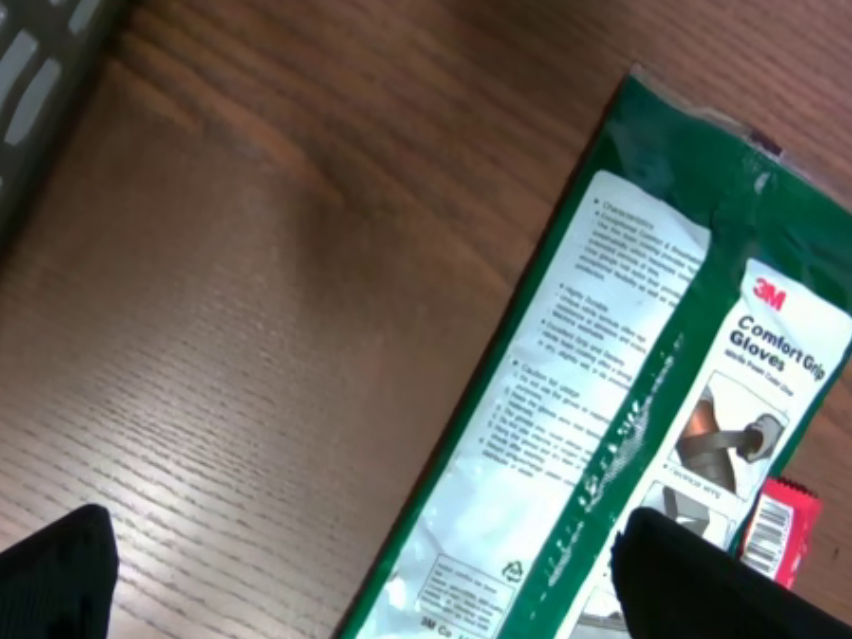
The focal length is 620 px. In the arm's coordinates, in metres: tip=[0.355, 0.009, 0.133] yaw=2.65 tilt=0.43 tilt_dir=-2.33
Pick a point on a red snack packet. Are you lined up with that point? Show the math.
Red snack packet: pixel (784, 514)
Where the gripper would land: (314, 392)
Offset right in the picture ≈ 0.194 m
Offset up in the picture ≈ -0.051 m
Picture right, in the arm's axes = (cos(yaw), sin(yaw)) = (cos(2.65), sin(2.65)) = (-0.882, 0.472)
Picture up, in the arm's axes = (-sin(yaw), cos(yaw)) = (-0.472, -0.882)
Move = offset right · picture right + offset up · picture up = 0.194 · (-0.882, 0.472) + (-0.051) · (-0.472, -0.882) = (-0.147, 0.137) m
New position = tip + move = (0.355, 0.009) + (-0.147, 0.137) = (0.208, 0.146) m
Distance to move = √((-0.147)² + 0.137²) = 0.201 m
Lined up (within 0.02 m)? 0.201 ≥ 0.02, so no
